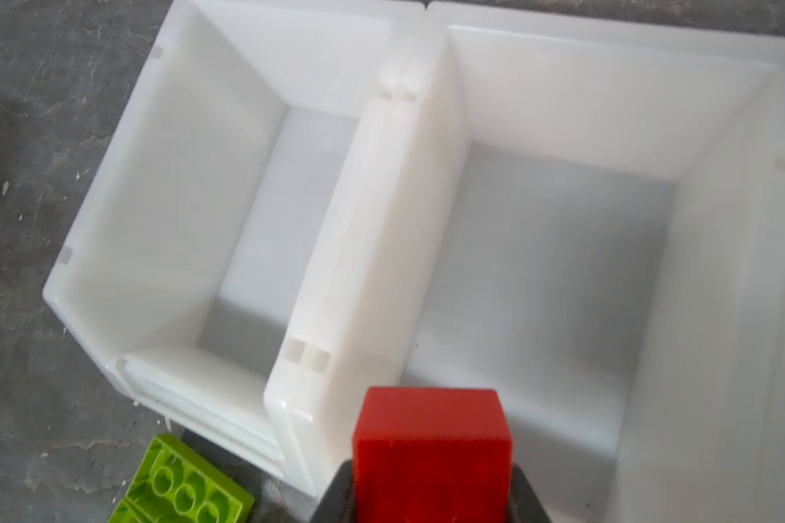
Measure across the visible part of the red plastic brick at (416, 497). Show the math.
Physical size ≈ 2.8 cm
Opposite edges: (355, 497), (507, 497)
Apparent size = 507 − 355 = 152 px
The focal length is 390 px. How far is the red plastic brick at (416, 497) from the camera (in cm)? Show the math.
Depth = focal length × physical size ÷ apparent size = 390 × 2.8 ÷ 152 = 7.2 cm
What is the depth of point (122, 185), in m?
0.163
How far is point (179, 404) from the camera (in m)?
0.177
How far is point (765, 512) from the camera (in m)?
0.087
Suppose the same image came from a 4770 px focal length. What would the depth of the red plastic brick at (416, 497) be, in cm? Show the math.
Depth = focal length × physical size ÷ apparent size = 4770 × 2.8 ÷ 152 = 87.9 cm
